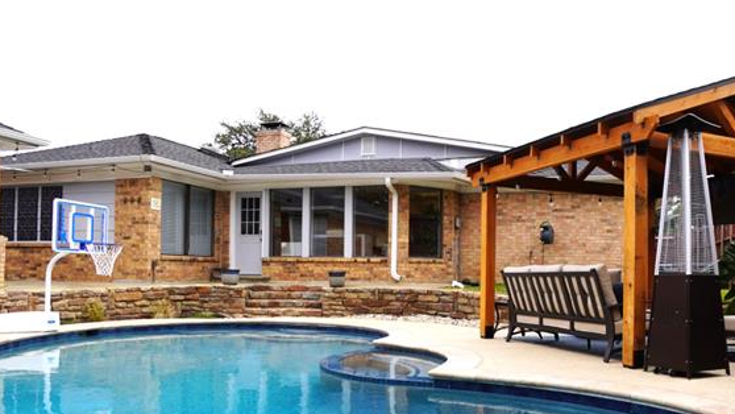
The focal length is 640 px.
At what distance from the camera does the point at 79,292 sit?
1235cm

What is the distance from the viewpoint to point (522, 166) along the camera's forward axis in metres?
8.47

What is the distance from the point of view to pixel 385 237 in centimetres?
1637

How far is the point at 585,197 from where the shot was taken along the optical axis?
15.4 metres

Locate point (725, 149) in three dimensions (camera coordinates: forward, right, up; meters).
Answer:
(6.28, 3.71, 0.60)

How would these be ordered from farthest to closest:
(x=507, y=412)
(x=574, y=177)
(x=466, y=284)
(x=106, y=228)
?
(x=466, y=284)
(x=106, y=228)
(x=574, y=177)
(x=507, y=412)

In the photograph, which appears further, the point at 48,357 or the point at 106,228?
the point at 106,228

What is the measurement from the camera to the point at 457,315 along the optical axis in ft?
41.4

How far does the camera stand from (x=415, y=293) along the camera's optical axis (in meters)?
13.2

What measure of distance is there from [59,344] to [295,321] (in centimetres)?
372

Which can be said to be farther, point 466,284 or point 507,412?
point 466,284

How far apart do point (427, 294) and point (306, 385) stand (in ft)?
21.9

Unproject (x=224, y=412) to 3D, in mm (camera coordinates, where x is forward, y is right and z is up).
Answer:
(5652, -1237, -1810)

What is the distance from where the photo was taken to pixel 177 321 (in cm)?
1208

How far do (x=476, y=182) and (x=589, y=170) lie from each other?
184 cm

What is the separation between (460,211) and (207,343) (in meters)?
8.18

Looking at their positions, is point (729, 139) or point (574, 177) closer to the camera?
point (729, 139)

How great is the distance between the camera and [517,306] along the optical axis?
8.70 meters

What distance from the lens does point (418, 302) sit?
1315 cm

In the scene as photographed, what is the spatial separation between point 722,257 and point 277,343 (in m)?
6.92

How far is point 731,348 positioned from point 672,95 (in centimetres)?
381

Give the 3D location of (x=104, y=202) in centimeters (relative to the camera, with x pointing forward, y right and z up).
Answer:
(1631, -617, 3)

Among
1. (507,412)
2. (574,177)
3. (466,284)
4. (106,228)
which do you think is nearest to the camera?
(507,412)
